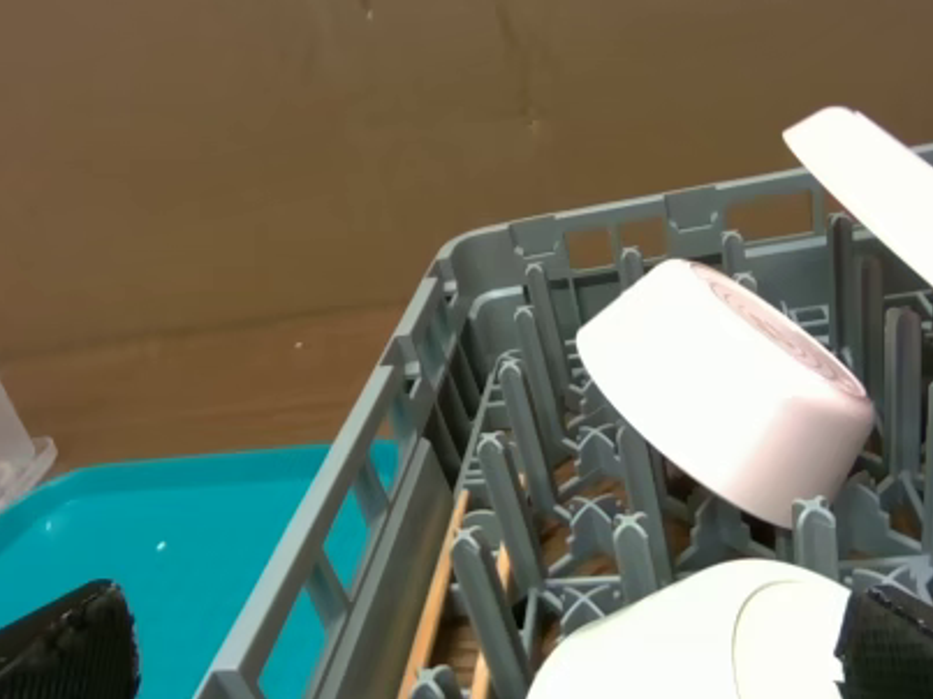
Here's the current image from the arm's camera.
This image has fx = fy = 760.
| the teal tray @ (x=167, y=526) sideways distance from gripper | 8 in to the left |
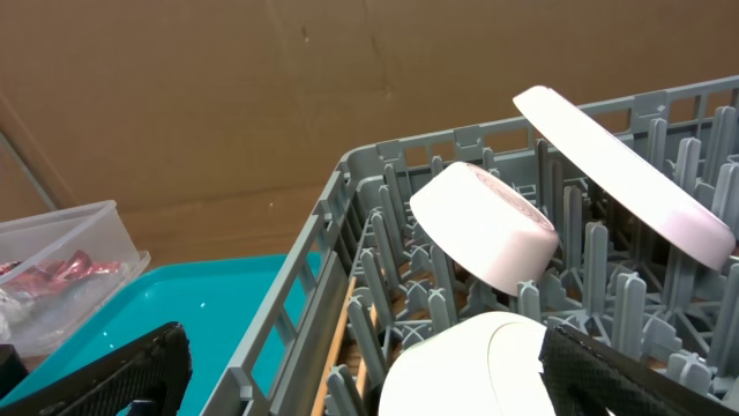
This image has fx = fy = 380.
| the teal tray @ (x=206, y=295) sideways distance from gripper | 8 in to the left |
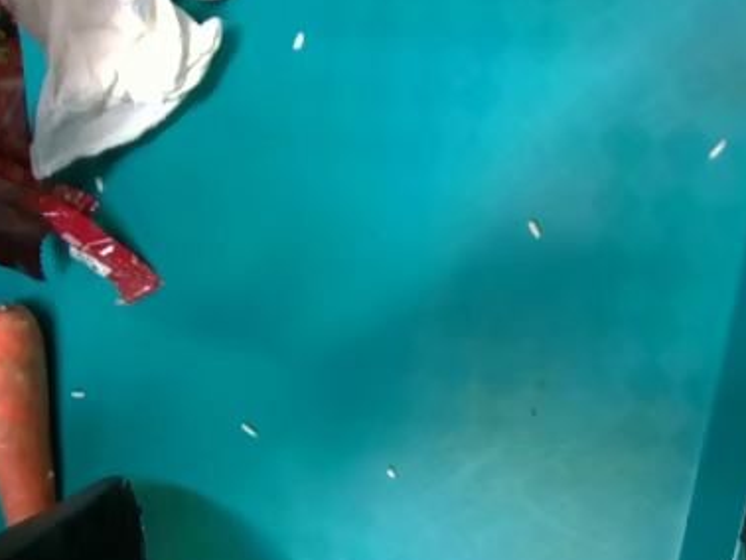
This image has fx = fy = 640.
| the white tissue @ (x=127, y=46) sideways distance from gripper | 4 in to the left |
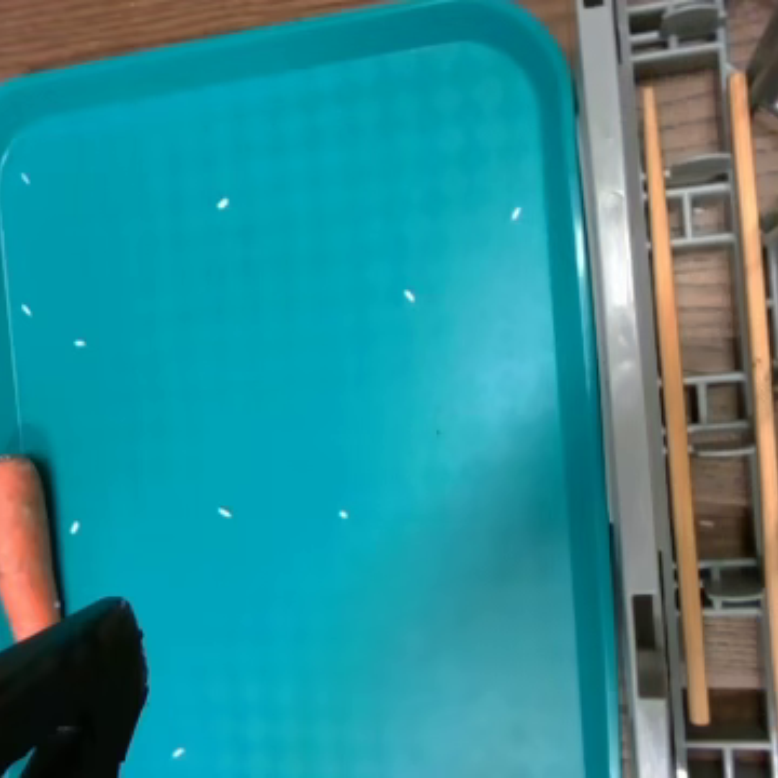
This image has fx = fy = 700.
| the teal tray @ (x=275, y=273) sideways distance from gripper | 4 in to the left |
